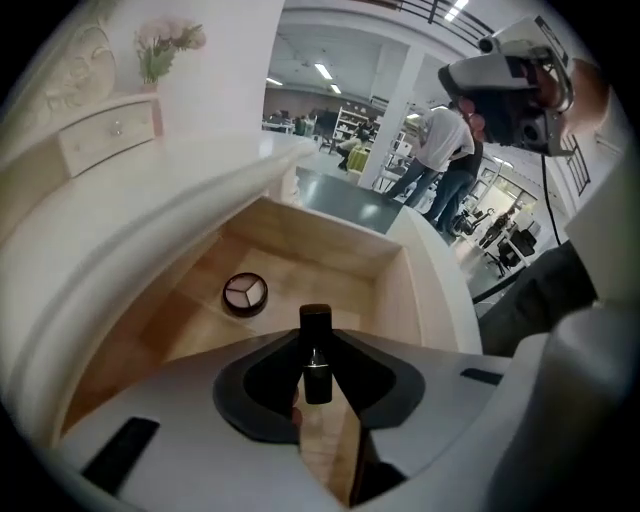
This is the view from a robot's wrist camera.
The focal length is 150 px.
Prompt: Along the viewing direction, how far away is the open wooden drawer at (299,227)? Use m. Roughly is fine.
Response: 0.19 metres

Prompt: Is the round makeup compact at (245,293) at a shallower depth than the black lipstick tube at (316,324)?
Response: nope

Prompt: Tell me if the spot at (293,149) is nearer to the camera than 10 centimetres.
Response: nope

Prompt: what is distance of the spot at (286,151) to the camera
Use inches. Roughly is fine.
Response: 6 inches

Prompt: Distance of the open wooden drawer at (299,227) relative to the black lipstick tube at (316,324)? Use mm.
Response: 123 millimetres

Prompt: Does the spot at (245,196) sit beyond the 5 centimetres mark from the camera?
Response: yep

